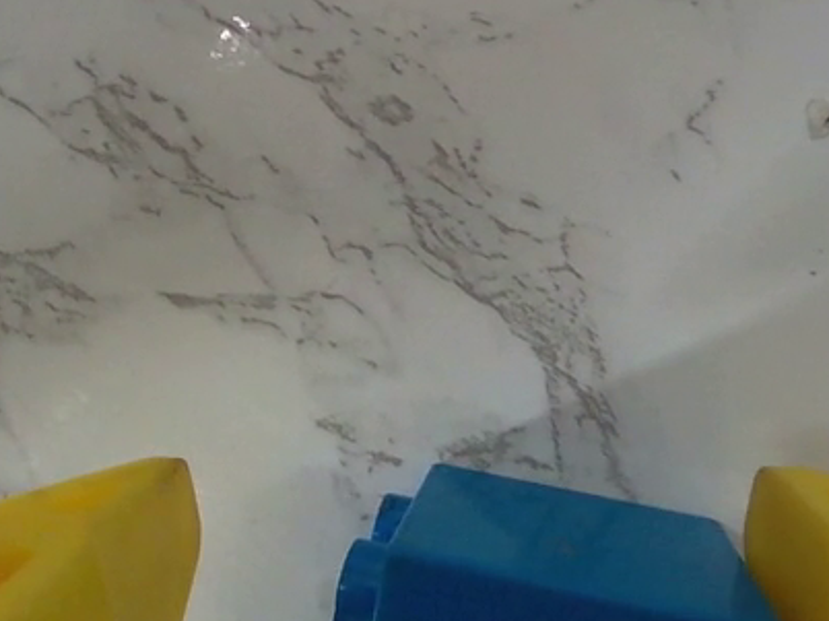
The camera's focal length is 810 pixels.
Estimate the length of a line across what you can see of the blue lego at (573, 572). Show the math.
True size ≈ 4.4 cm
Endpoints: (343, 572), (747, 572)
Size in pixels = 747 - 343 = 404 px
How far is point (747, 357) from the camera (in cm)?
10.5
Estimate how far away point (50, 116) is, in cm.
11.8
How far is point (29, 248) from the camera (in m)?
0.117
